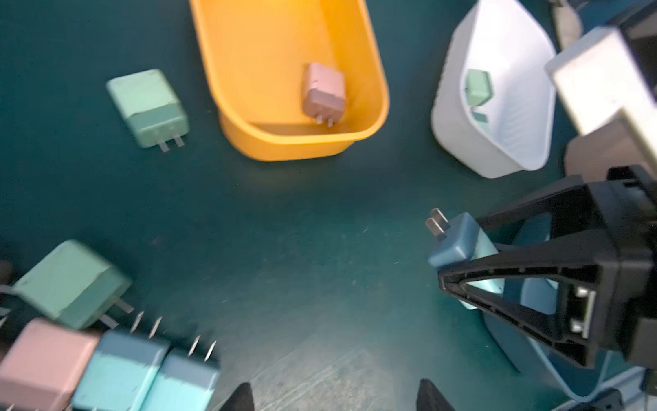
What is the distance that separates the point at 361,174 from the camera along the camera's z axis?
1.043 ft

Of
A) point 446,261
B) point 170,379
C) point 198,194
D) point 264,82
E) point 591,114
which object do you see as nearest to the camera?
point 591,114

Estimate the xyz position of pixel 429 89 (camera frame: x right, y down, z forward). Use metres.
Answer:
(0.142, -0.151, 0.389)

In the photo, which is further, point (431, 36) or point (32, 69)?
point (431, 36)

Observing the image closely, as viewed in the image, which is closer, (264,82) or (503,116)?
(264,82)

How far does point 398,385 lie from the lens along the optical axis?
28.0 centimetres

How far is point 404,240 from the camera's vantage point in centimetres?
32.1

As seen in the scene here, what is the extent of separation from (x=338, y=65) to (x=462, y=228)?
0.784 feet

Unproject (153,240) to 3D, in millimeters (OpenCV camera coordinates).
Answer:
(-145, 28, 229)

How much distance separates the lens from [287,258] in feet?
0.87

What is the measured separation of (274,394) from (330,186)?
7.62 inches

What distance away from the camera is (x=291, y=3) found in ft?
1.07

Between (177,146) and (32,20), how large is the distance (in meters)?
0.14

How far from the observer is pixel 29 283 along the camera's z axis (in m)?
0.18

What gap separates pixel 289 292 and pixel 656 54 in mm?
256

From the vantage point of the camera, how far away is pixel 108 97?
0.24m

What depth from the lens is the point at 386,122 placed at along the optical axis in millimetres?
348

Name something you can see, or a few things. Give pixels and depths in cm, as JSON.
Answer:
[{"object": "lone green plug", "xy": [147, 106], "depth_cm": 22.6}]
